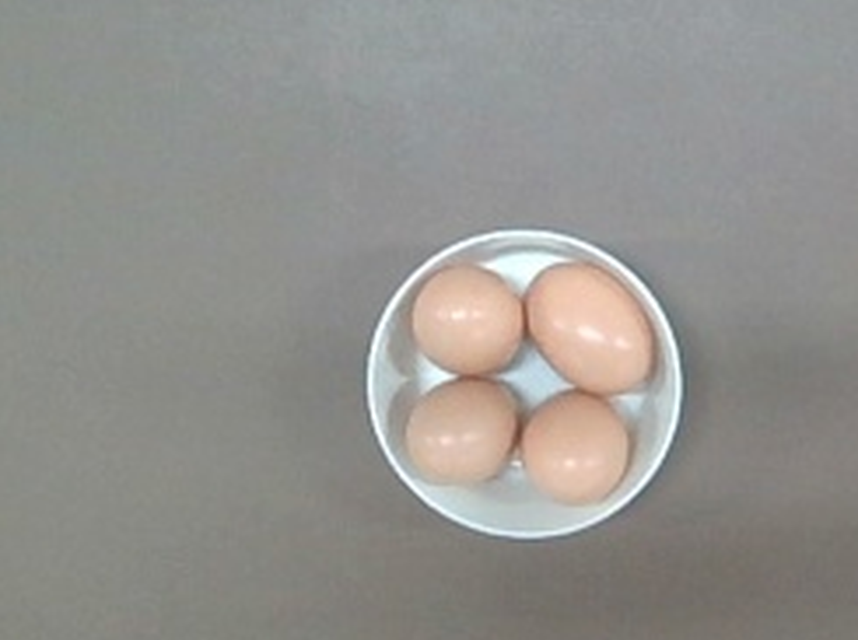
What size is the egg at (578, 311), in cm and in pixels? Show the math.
Actual span ≈ 5.3 cm
Edges: (551, 270), (629, 387)
Span in pixels = √((629 - 551)² + (387 - 270)²) = 141 px
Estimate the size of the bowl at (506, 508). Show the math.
Actual span ≈ 12.1 cm
Edges: (369, 384), (681, 384)
Span in pixels = 681 - 369 = 312 px
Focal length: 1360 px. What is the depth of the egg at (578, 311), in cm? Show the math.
Depth = focal length · actual span / span in pixels = 1360 · 5.3 / 141 = 51.1 cm
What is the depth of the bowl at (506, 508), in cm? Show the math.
Depth = focal length · actual span / span in pixels = 1360 · 12.1 / 312 = 52.7 cm
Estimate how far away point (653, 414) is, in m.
0.531
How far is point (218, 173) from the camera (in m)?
0.549
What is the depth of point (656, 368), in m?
0.530
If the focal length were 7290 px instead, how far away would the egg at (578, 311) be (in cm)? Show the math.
Depth = focal length · actual span / span in pixels = 7290 · 5.3 / 141 = 274.0 cm
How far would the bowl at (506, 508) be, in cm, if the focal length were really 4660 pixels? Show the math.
Depth = focal length · actual span / span in pixels = 4660 · 12.1 / 312 = 180.7 cm
